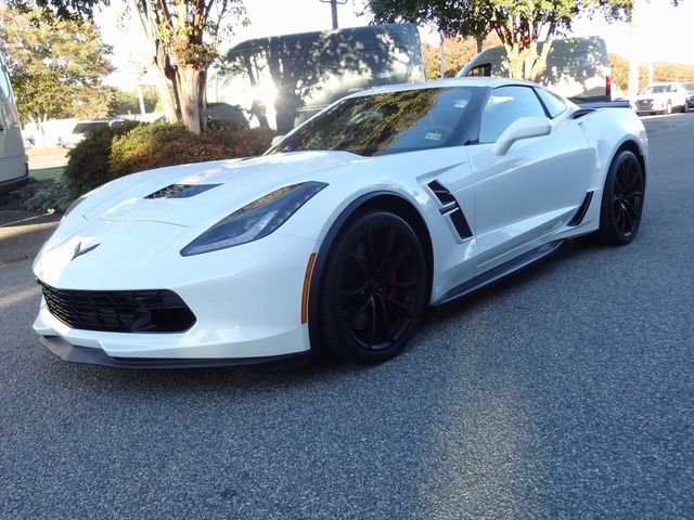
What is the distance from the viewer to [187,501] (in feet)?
6.13

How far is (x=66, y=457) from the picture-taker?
85.8 inches

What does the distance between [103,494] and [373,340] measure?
126 cm

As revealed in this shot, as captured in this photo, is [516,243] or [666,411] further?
[516,243]

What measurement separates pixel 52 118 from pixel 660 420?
66.9 m

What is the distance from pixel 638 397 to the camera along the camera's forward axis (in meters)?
2.29

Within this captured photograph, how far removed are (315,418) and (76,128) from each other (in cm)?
3450

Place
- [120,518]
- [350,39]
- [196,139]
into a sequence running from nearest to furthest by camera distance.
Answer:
[120,518], [196,139], [350,39]

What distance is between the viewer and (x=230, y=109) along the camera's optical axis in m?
11.6

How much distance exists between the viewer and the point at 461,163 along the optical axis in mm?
3154

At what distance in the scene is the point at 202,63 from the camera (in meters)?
9.24

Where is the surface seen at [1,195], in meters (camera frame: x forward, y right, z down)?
(6.87, -3.89, -0.73)

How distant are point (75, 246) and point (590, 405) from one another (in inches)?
88.1

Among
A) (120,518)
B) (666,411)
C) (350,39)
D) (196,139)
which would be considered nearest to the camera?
(120,518)

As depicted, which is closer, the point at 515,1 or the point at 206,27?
the point at 206,27

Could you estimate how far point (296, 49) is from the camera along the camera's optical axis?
1124 cm

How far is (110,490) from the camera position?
1952 mm

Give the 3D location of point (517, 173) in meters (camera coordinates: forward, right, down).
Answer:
(3.46, 0.97, -0.49)

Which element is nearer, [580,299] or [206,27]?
[580,299]

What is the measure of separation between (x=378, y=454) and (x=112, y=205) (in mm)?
1879

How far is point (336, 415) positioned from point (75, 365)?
1.48 meters

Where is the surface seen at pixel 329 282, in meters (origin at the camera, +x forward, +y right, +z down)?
(2.49, -0.07, 0.09)

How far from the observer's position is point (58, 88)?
35531mm
